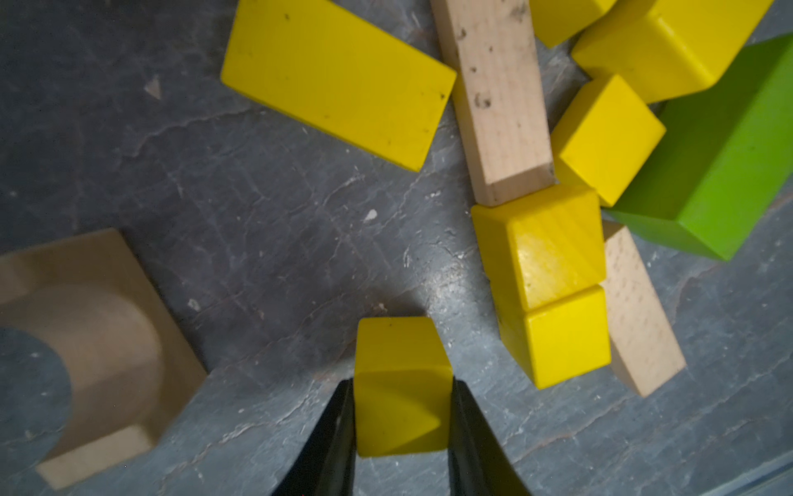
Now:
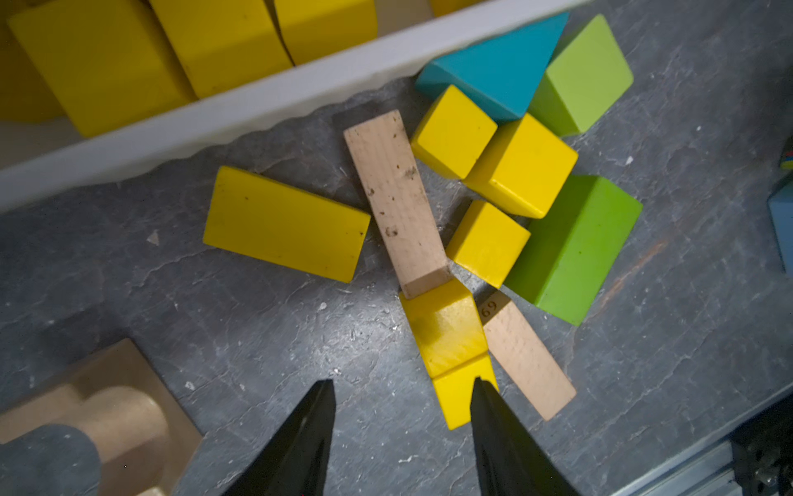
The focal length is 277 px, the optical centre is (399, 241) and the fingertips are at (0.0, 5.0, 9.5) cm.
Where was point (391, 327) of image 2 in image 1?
[456, 254]
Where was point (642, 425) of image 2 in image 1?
[742, 418]
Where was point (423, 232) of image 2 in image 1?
[525, 108]
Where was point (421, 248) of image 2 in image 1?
[519, 131]
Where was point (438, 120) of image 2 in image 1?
out of view
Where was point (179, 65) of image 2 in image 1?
out of view
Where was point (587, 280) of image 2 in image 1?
[754, 193]
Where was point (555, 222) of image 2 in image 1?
[712, 109]
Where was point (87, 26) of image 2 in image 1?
out of view
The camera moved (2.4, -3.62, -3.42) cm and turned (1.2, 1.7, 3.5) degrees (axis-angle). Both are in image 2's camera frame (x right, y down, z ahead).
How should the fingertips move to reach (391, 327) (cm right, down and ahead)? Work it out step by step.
Match in image 1: (456, 254)
Lens distortion: small
With the camera's turn undone = (456, 254) rotated by (-1.2, -1.7, -3.5) degrees = (448, 256)
Shift in y = 256 − 327 = -71 px
Pixels from centre = 256 − 241 = 15 px
Depth = (focal length × move down − pixels from centre × move ahead) ÷ shift = (277 × (-3.62) − 15 × (-3.42)) ÷ (-71) = (-1002.74 − (-51.3)) ÷ (-71) = -951.44 ÷ (-71) = 13.4 cm
Right of the camera ≈ -0.4 cm
Down from the camera ≈ 3.9 cm
Offset = (right, down, depth) − fingertips = (-0.4, 3.9, 13.4) − (0.0, 5.0, 9.5) = (-0.4, -1.1, 3.9) cm
Would closing now pinch that exact spot? no
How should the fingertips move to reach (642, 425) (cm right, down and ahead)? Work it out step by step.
Match in image 1: (742, 418)
Lens distortion: small
With the camera's turn undone = (742, 418) rotated by (-1.2, -1.7, -3.5) degrees = (736, 399)
Shift in x = 736 − 642 = 94 px
Pixels from centre = 736 − 399 = 337 px
Depth = (focal length × move right − pixels from centre × move ahead) ÷ shift = (277 × 2.4 − 337 × (-3.42)) ÷ 94 = (664.8 − (-1152.54)) ÷ 94 = 1817.34 ÷ 94 = 19.3 cm
Right of the camera ≈ 17.0 cm
Down from the camera ≈ 12.1 cm
Offset = (right, down, depth) − fingertips = (17.0, 12.1, 19.3) − (0.0, 5.0, 9.5) = (17.0, 7.1, 9.8) cm
Would closing now pinch that exact spot? no
